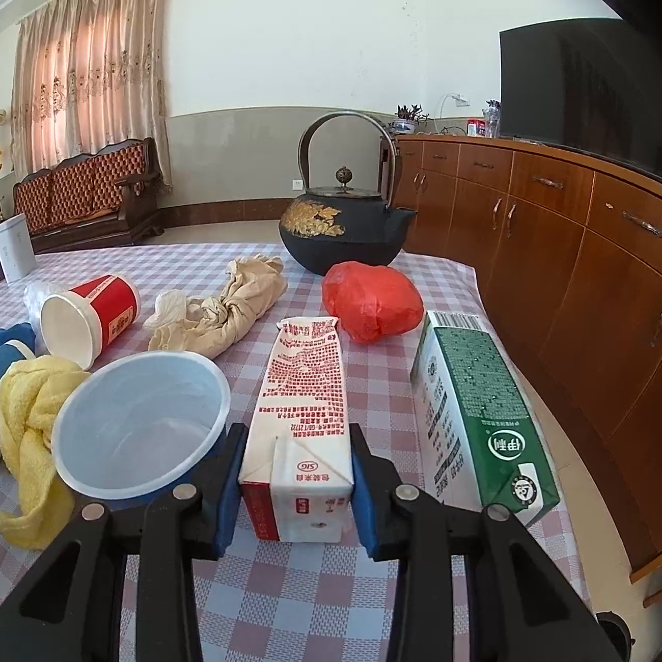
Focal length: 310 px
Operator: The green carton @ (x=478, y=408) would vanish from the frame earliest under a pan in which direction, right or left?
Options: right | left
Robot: left
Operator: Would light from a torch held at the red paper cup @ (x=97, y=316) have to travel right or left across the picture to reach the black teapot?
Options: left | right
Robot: right
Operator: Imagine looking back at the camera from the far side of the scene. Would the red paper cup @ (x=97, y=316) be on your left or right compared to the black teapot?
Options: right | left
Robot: right
